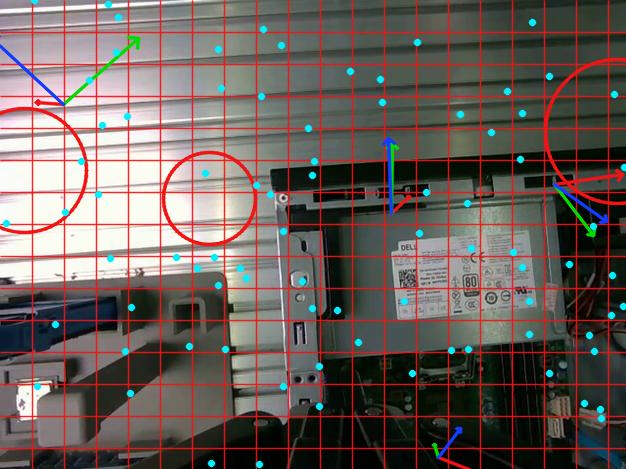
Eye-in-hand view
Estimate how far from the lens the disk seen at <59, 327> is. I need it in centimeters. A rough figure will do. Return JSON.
{"estimate_cm": 25}

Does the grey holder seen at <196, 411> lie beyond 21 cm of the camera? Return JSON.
{"estimate": true}

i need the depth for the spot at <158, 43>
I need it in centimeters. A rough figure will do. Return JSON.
{"estimate_cm": 37}

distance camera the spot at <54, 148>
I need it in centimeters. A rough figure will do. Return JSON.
{"estimate_cm": 37}

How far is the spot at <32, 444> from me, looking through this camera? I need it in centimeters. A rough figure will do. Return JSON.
{"estimate_cm": 34}

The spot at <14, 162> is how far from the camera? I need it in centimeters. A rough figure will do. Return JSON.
{"estimate_cm": 37}

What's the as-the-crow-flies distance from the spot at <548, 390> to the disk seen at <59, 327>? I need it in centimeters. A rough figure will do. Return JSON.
{"estimate_cm": 40}

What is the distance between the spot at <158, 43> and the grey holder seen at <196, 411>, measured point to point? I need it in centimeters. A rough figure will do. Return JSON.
{"estimate_cm": 35}

